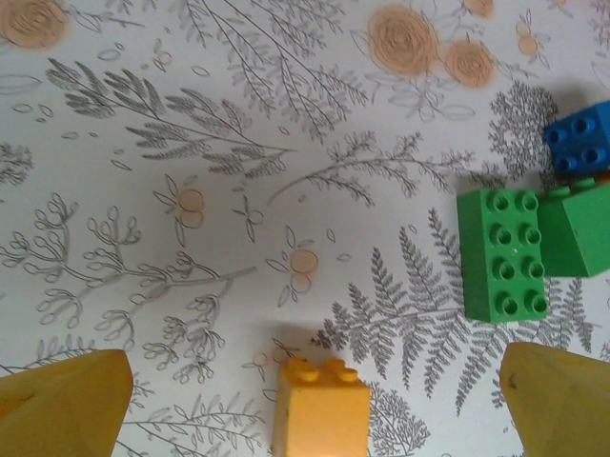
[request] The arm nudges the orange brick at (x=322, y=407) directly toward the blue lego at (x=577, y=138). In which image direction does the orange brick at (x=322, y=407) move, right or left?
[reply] right
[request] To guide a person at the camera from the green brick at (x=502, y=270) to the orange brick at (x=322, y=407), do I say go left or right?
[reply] left
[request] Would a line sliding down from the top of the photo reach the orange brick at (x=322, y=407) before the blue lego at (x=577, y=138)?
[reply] no
